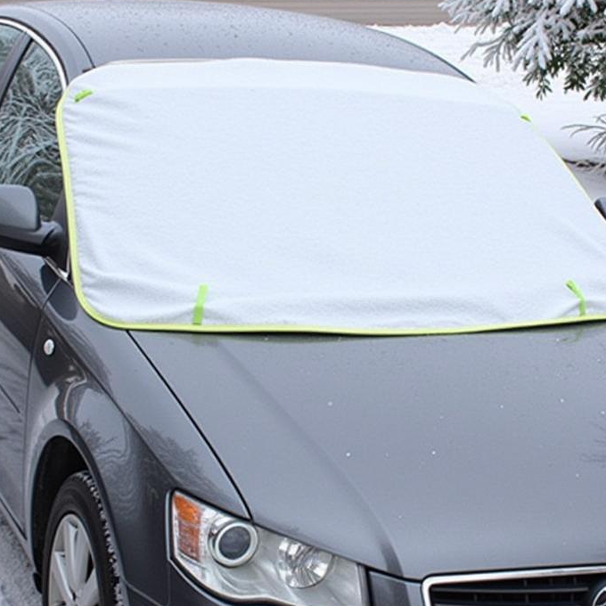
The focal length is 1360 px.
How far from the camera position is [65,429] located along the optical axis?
3091mm

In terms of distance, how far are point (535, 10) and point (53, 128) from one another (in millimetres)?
6366

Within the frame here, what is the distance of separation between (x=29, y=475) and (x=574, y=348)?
138 cm

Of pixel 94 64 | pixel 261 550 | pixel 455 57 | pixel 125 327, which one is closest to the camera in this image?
pixel 261 550

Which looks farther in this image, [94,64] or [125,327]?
[94,64]

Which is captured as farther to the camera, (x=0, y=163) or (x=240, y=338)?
(x=0, y=163)

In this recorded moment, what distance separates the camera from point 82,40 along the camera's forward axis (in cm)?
405

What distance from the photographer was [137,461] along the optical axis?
279 centimetres

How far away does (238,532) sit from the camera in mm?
2608

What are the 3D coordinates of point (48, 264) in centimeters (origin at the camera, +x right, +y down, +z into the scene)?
(-66, -10, 353)

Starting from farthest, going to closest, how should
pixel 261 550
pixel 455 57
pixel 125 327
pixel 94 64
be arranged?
pixel 455 57
pixel 94 64
pixel 125 327
pixel 261 550

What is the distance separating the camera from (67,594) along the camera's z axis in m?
3.09

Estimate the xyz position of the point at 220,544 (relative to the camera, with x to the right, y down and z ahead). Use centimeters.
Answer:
(-16, 46, 261)

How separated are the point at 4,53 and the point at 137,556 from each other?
234cm

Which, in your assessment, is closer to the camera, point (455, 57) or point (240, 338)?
point (240, 338)

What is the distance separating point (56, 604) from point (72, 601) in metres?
0.12

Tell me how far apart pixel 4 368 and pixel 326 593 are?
4.68ft

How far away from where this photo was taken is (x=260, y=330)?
3.21m

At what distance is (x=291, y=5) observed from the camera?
2696 cm

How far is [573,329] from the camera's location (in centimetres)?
350

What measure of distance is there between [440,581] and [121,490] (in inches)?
27.5

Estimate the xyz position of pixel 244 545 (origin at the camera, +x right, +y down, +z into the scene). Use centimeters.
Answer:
(-11, 47, 260)

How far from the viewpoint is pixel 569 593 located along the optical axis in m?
2.60
